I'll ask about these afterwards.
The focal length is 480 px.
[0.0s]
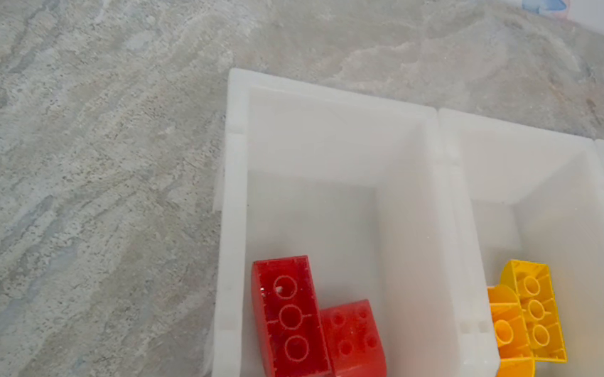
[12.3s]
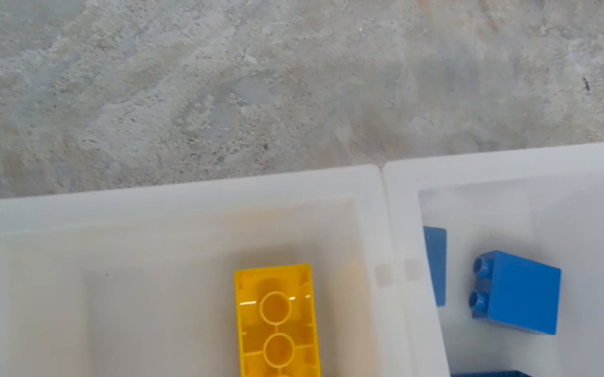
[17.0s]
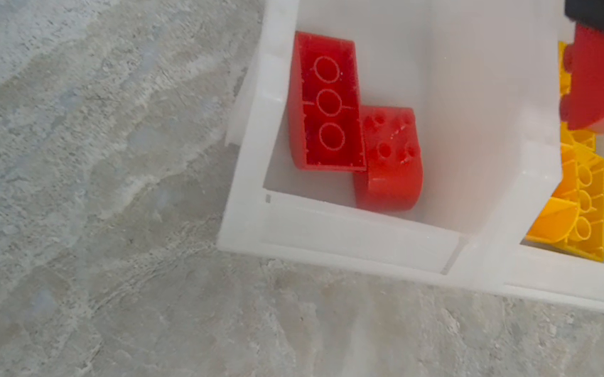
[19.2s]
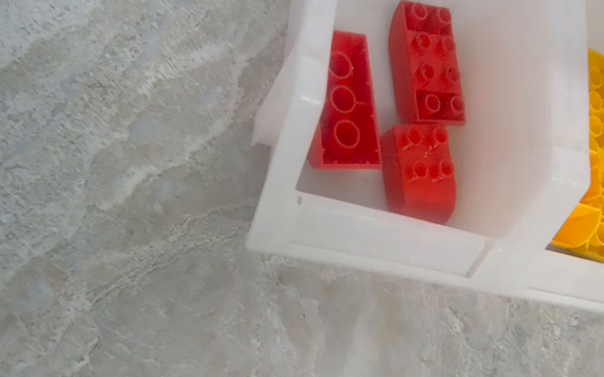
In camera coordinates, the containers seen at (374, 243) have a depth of 20.0 cm.
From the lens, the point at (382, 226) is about 19.7 cm away.
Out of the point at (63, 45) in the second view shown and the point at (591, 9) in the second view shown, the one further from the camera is the point at (591, 9) in the second view shown.
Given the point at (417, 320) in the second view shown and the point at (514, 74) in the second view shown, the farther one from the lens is the point at (514, 74) in the second view shown.
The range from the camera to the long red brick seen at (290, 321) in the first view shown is 26.5 cm.
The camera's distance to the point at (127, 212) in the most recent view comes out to 21.0 cm.
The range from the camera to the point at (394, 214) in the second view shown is 15.6 cm.
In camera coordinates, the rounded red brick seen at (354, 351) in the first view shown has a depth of 25.9 cm.
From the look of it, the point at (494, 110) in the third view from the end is 26.3 cm from the camera.
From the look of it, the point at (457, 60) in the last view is 25.9 cm from the camera.
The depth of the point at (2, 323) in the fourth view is 18.8 cm.
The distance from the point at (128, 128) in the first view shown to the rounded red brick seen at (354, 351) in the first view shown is 18.8 cm.
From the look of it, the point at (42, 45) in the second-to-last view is 22.4 cm from the camera.
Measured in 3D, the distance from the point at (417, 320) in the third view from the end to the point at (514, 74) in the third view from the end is 18.2 cm.
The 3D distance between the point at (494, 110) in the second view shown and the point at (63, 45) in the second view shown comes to 21.8 cm.
